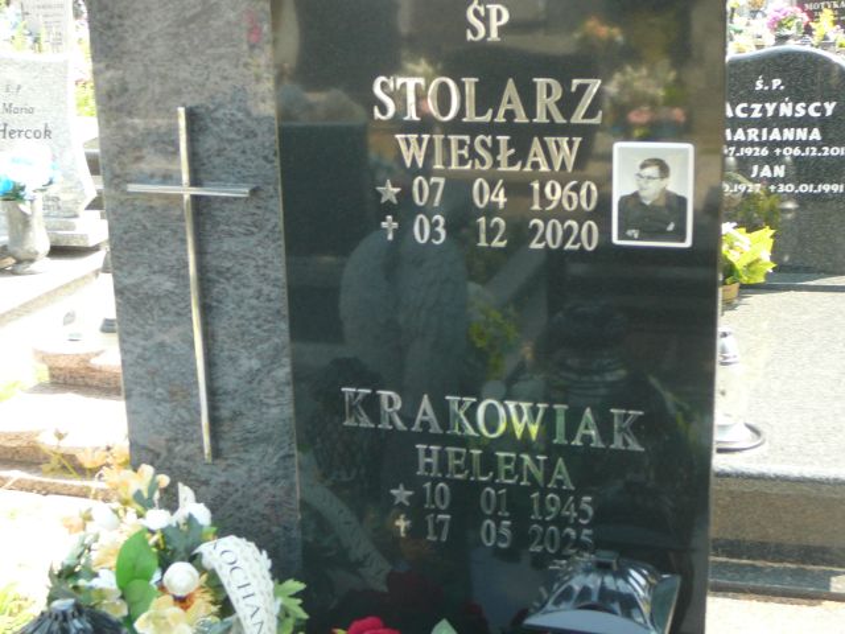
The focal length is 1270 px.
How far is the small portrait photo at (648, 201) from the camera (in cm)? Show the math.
Edge pixels: (653, 141), (653, 246)
Physical size ≈ 12.2 cm
Size in the image = 246 − 141 = 105 px
Depth = focal length × physical size ÷ size in the image = 1270 × 12.2 ÷ 105 = 147.6 cm
